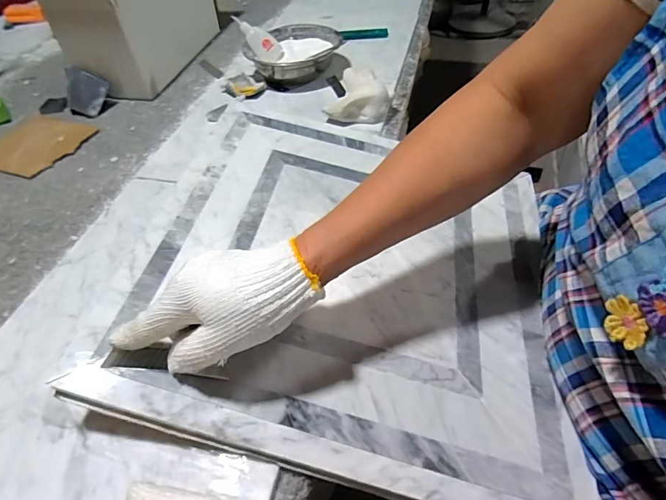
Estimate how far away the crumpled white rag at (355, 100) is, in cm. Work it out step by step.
Edges: (325, 108), (390, 108)
Actual size ≈ 9.5 cm
Apparent size = 390 - 325 = 65 px
Focal length ≈ 420 px
Depth = focal length * actual size / apparent size = 420 * 9.5 / 65 = 61.4 cm
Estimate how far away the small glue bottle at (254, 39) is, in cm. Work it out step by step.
Edges: (235, 16), (273, 63)
Actual size ≈ 10.5 cm
Apparent size = sqrt((273 - 235)^2 + (63 - 16)^2) = 60 px
Depth = focal length * actual size / apparent size = 420 * 10.5 / 60 = 73.5 cm
